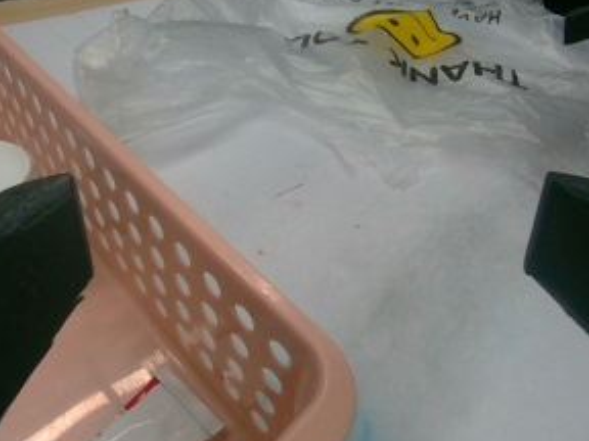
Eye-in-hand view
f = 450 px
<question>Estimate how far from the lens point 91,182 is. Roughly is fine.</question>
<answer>The camera is 176 mm from point 91,182.</answer>
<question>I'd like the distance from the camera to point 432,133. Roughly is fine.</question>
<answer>About 334 mm from the camera.</answer>
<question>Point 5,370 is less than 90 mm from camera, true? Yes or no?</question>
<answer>yes</answer>
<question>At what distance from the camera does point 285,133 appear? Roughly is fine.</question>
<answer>309 mm from the camera.</answer>
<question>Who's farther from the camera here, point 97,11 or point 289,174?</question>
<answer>Point 97,11 is deeper.</answer>
